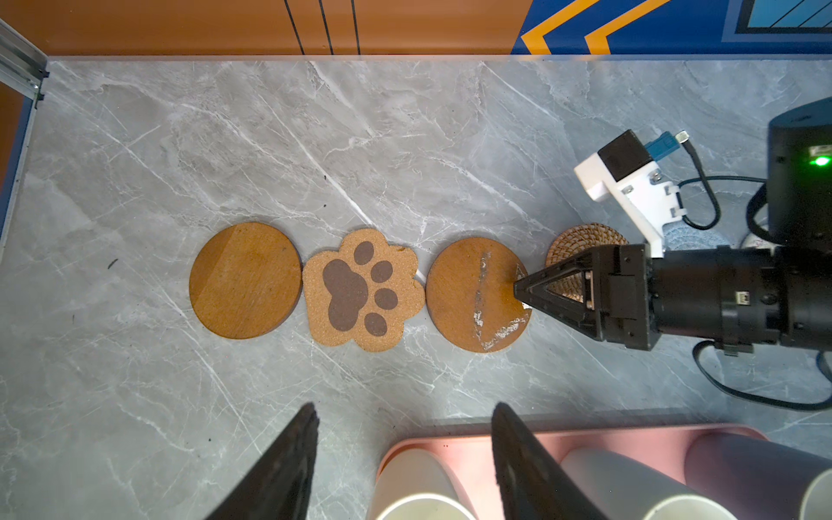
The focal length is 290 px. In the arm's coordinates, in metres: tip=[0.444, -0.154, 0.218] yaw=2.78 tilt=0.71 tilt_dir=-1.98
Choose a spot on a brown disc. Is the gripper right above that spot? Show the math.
Brown disc: pixel (245, 278)
Where the gripper would land: (393, 362)
Offset right in the picture ≈ -0.149 m
Offset up in the picture ≈ 0.076 m
Picture right, in the arm's axes = (cos(yaw), sin(yaw)) = (cos(2.78), sin(2.78)) = (-0.935, 0.354)
Picture up, in the arm's axes = (-sin(yaw), cos(yaw)) = (-0.354, -0.935)
Move = offset right · picture right + offset up · picture up = -0.149 · (-0.935, 0.354) + 0.076 · (-0.354, -0.935) = (0.112, -0.124) m
Goal = tip + move = (0.444, -0.154) + (0.112, -0.124) = (0.556, -0.278) m
Distance to move = √(0.112² + (-0.124)²) = 0.167 m
Lined up (within 0.02 m)? 0.167 ≥ 0.02, so no
